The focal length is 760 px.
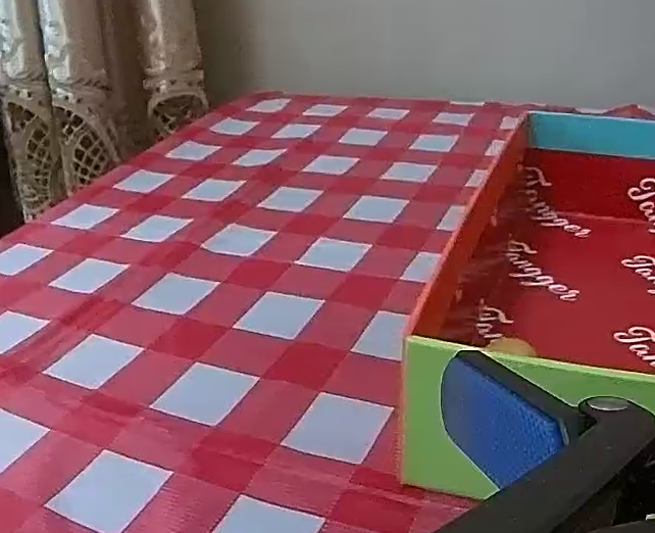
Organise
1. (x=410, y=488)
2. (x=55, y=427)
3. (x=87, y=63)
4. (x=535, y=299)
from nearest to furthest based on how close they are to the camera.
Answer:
(x=410, y=488)
(x=55, y=427)
(x=535, y=299)
(x=87, y=63)

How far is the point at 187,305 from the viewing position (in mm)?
356

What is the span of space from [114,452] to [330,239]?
19.0cm

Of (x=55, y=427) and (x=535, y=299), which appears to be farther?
(x=535, y=299)

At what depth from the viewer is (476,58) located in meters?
0.659

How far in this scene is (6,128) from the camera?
69.3 centimetres

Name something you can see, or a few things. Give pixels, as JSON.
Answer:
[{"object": "coloured box", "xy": [638, 383]}]

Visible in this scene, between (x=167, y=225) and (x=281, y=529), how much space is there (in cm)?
25.0

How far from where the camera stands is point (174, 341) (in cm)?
32.7

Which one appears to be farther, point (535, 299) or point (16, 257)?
point (16, 257)

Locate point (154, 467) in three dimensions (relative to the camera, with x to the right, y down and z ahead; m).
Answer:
(-0.058, 0.070, 0.254)

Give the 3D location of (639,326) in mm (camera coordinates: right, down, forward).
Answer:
(137, 29, 314)

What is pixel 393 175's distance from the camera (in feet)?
1.623

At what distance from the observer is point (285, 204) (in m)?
0.460

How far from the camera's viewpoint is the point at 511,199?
15.00 inches

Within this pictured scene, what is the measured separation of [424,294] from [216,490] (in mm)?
93

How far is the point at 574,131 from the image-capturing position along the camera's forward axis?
1.315 feet

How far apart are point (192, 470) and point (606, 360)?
167 mm
